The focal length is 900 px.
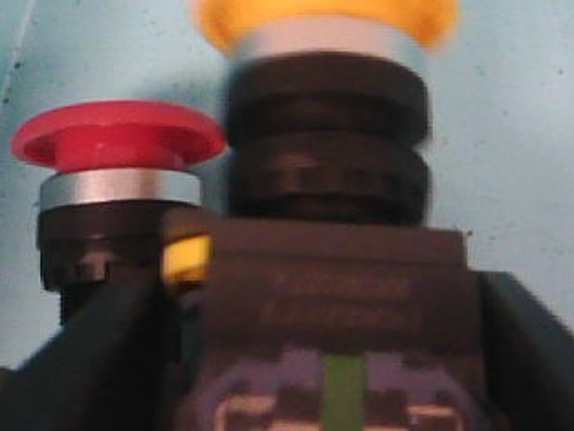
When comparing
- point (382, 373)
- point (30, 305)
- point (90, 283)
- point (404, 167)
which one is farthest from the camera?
point (30, 305)

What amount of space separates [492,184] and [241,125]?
0.272ft

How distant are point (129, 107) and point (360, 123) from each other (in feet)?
0.20

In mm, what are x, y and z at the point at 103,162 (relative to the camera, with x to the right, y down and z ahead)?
(-32, -9, 158)

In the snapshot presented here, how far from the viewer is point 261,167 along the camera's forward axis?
11.5 cm

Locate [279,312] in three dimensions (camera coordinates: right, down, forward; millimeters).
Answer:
(-1, 11, 101)

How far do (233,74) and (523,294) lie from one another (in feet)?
0.16

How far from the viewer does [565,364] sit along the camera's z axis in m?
0.10

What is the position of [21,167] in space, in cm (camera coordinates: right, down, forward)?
(-5.7, -1.0, 19.8)

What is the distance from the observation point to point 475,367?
10.3 cm

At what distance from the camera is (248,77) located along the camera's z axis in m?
0.12

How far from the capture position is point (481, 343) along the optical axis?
0.371 ft

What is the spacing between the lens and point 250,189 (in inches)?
4.58

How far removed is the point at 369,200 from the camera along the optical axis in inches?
4.50

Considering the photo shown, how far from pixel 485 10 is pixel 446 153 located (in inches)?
1.37

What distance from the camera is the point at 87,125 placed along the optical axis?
0.16m

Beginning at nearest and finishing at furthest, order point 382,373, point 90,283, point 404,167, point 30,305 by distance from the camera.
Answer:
point 382,373 → point 404,167 → point 90,283 → point 30,305

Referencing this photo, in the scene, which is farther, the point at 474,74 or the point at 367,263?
the point at 474,74

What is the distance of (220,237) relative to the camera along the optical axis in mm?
106

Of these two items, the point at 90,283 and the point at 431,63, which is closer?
the point at 90,283

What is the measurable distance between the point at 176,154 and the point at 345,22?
5.6 centimetres

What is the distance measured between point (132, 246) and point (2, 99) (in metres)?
0.06
